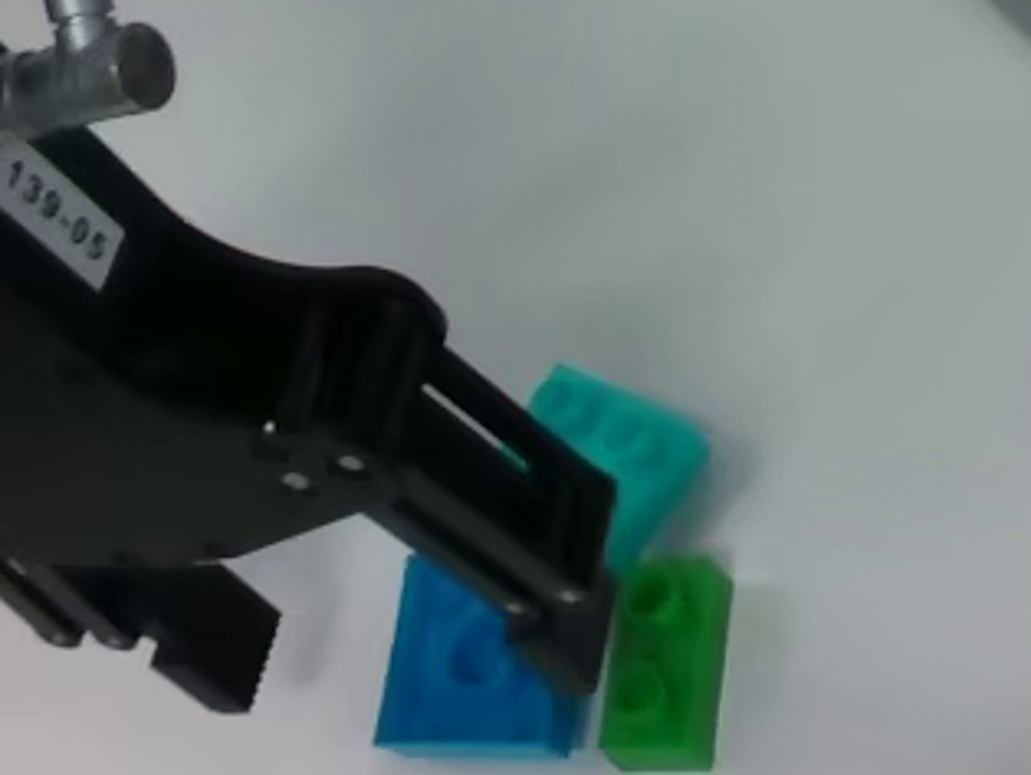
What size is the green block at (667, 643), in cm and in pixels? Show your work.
Actual span ≈ 3.2 cm
Edges: (654, 770), (676, 561)
Span in the image = √((676 − 654)² + (770 − 561)²) = 210 px
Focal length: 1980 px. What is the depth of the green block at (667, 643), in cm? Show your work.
Depth = focal length × actual span ÷ span in the image = 1980 × 3.2 ÷ 210 = 30.2 cm
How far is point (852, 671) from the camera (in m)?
0.300
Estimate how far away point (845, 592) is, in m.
0.308
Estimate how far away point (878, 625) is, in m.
0.303
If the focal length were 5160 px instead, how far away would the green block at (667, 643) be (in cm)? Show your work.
Depth = focal length × actual span ÷ span in the image = 5160 × 3.2 ÷ 210 = 78.6 cm
